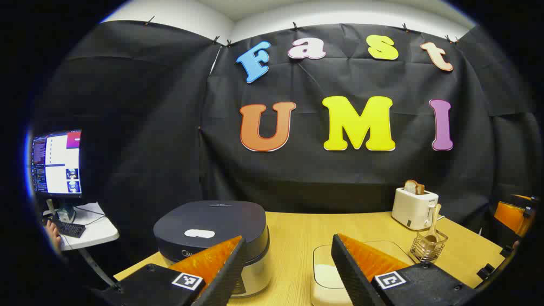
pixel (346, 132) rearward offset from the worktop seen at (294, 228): 98 mm
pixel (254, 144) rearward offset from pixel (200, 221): 591 mm
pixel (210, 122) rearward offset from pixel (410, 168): 390 mm
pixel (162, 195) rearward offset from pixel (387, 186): 163 mm
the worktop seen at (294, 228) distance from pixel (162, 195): 721 mm
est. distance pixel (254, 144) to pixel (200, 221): 620 mm
